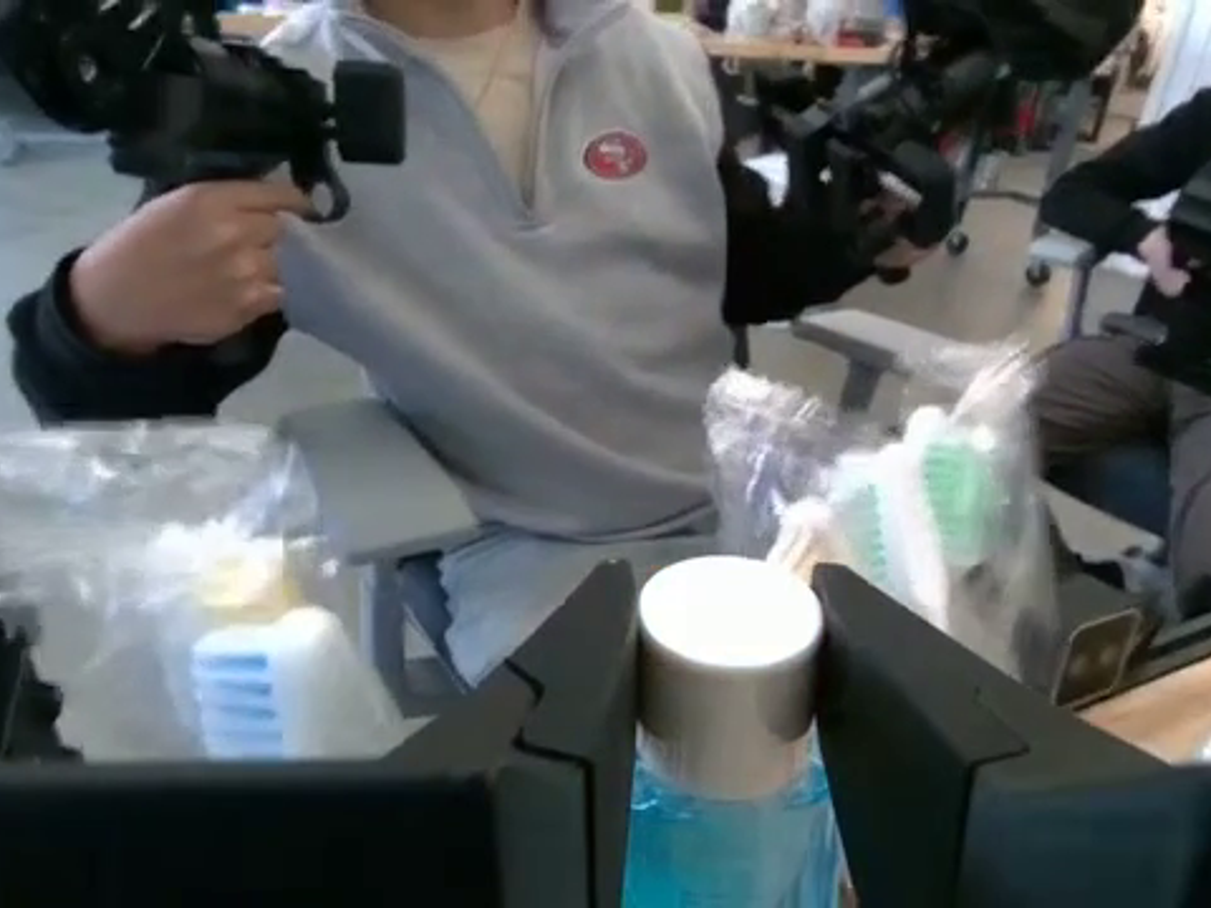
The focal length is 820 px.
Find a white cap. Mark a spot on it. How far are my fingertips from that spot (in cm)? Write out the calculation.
Where the fingertips would meet: at (725, 599), depth ≈ 10.9 cm
White cap: at (732, 621), depth ≈ 9.1 cm
Forward = object depth − fingertip depth = 9.1 − 10.9 = -1.8 cm
Right of the fingertips ≈ -0.1 cm
Down from the fingertips ≈ 0.0 cm
Total distance = √(forward² + right² + down²) = √((-1.8)² + (-0.1)² + 0.0²) = 1.8 cm
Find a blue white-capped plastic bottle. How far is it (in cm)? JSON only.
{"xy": [732, 823], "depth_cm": 9.3}
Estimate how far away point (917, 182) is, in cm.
52.6
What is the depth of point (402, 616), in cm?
81.7
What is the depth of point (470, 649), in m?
0.710
